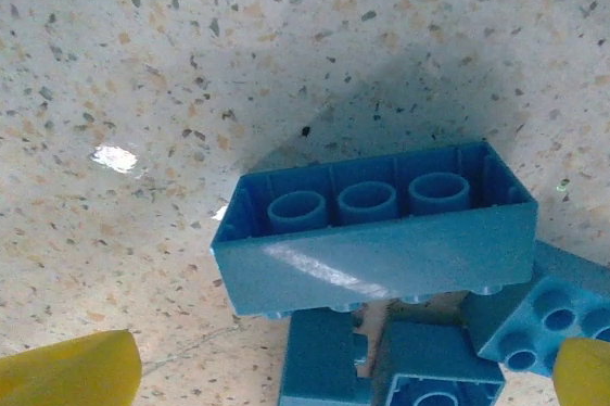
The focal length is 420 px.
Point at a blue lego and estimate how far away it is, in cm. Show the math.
Location: (343, 235)
Opposite edges: (215, 255), (536, 210)
Apparent size = sqrt((536 - 215)^2 + (255 - 210)^2) = 324 px
Actual size ≈ 6.3 cm
Distance = focal length * actual size / apparent size = 420 * 6.3 / 324 = 8.2 cm
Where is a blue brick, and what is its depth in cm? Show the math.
Location: (323, 398)
Opposite edges: (281, 383), (370, 397)
Apparent size = sqrt((370 - 281)^2 + (397 - 383)^2) = 90 px
Actual size ≈ 2.4 cm
Distance = focal length * actual size / apparent size = 420 * 2.4 / 90 = 11.2 cm
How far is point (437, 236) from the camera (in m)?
0.081
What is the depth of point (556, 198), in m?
0.114
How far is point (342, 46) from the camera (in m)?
0.094
